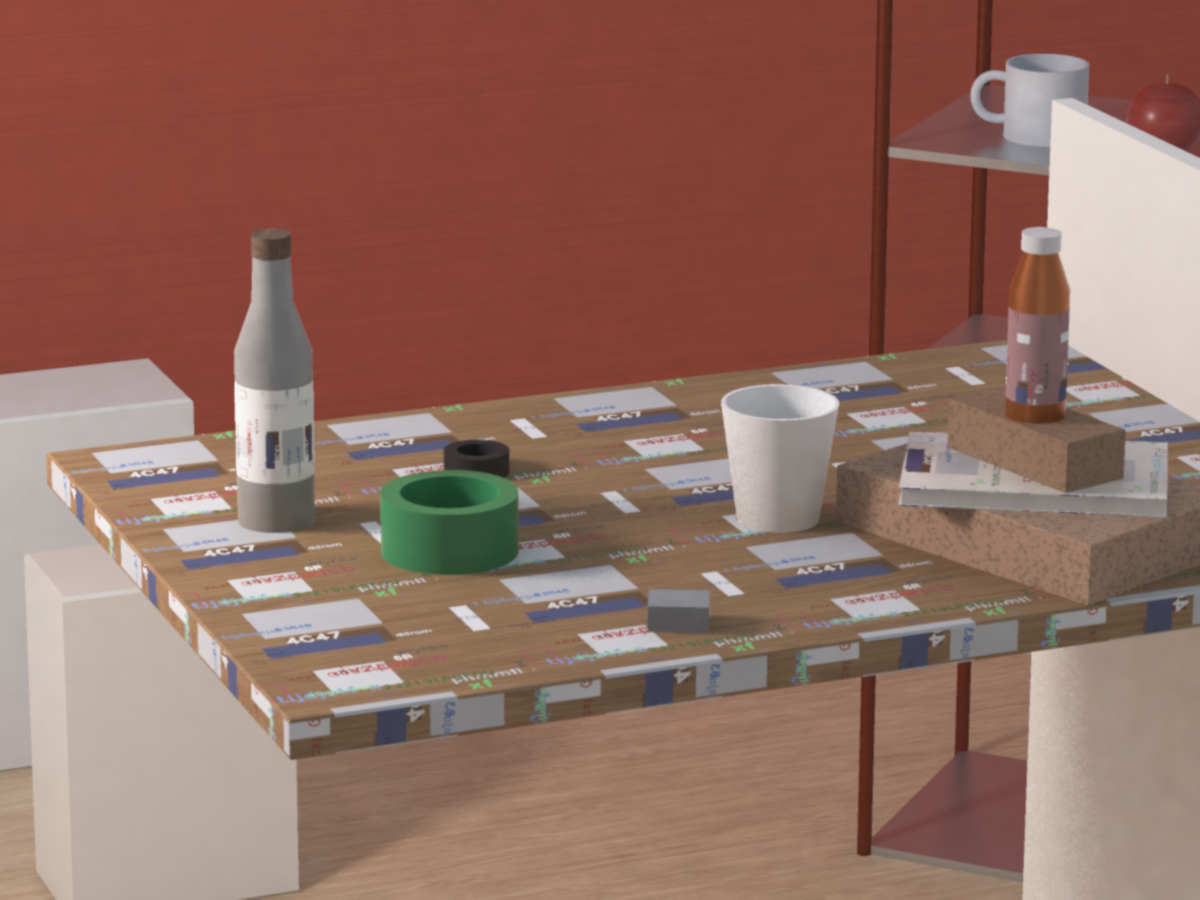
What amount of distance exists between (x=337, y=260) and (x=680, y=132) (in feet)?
1.63

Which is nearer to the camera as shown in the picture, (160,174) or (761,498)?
(761,498)

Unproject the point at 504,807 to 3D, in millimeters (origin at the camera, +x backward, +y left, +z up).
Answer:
(-5079, 110, -412)

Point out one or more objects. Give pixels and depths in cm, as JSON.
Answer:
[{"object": "bottle", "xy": [274, 398], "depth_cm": 336.9}]

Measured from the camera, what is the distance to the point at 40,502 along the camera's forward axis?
508.9cm

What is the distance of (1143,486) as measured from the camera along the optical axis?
3.32 meters

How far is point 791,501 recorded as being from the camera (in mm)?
3398

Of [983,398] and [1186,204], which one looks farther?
[1186,204]

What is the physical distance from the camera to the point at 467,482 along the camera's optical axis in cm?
338.4

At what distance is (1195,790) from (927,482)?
0.57 m

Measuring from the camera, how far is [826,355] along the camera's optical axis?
19.873 feet

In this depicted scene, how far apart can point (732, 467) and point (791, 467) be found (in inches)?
2.08

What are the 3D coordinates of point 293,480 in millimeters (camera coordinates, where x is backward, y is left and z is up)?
(-3394, 236, -23)

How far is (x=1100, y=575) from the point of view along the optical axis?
3.26 metres

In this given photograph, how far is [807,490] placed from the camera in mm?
3400

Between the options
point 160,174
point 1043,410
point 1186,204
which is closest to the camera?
point 1043,410

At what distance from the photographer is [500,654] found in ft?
10.36

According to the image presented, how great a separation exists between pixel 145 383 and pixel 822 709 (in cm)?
91.7
